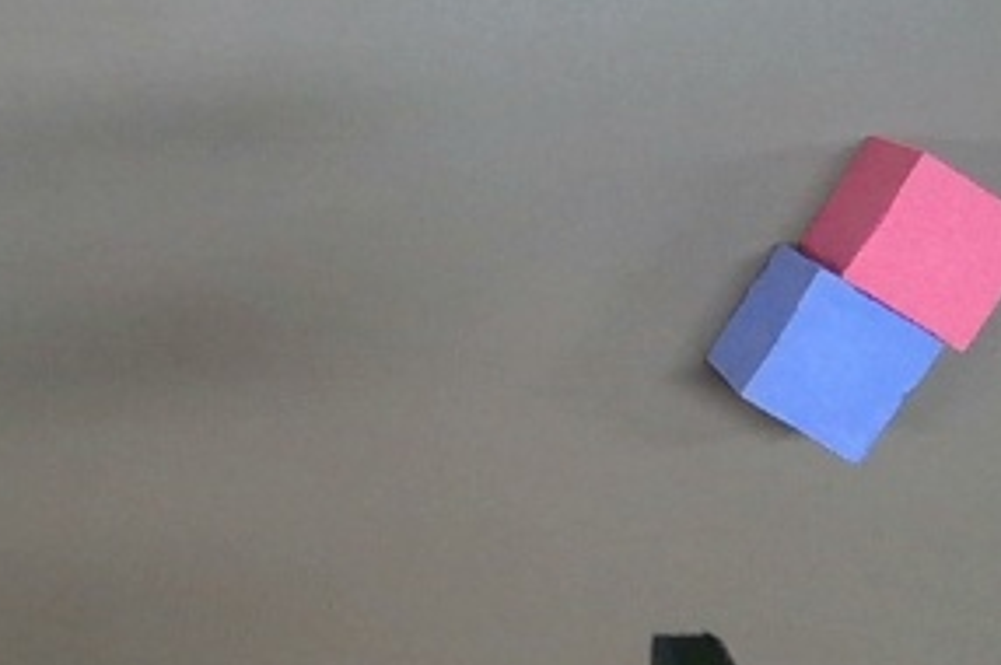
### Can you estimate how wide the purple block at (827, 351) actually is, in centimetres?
7.5

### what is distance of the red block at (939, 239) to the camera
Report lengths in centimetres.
53.6

